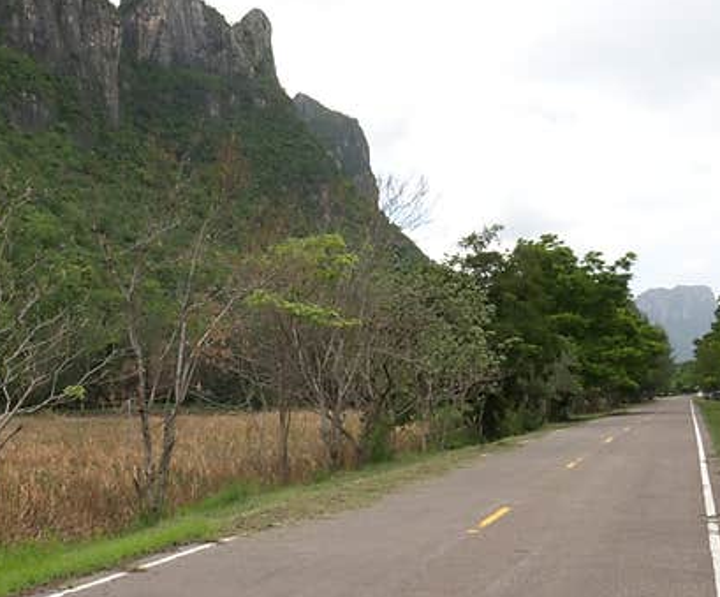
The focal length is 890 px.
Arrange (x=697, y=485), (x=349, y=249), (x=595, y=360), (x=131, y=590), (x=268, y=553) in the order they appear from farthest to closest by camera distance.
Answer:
(x=595, y=360) → (x=349, y=249) → (x=697, y=485) → (x=268, y=553) → (x=131, y=590)

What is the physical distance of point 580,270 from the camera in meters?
60.7

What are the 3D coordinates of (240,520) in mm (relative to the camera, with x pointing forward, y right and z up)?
(13686, -1891, -3473)

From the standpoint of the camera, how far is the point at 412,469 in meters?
22.6

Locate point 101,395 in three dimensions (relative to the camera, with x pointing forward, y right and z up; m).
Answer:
(43.31, -13.08, -4.89)

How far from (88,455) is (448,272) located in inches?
620

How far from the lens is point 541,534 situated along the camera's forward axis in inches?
488

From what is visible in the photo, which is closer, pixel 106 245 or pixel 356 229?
pixel 106 245

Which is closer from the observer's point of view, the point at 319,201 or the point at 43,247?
the point at 43,247

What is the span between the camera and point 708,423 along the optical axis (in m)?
46.0

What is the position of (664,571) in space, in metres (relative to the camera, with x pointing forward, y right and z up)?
(10.14, 3.21, -2.95)

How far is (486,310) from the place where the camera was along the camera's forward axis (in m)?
33.0

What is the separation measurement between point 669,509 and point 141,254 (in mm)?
9672

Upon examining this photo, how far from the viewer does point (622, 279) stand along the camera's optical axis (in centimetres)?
6579

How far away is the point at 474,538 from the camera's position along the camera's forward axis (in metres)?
12.0

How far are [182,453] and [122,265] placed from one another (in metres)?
6.77

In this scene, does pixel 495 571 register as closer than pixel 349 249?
Yes

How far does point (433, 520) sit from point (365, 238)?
11124mm

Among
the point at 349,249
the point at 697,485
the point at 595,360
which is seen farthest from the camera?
the point at 595,360

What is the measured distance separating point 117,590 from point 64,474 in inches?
353

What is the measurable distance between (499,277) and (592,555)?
28.8m

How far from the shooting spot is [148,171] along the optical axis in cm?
1617

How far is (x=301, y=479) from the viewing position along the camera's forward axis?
21381 mm
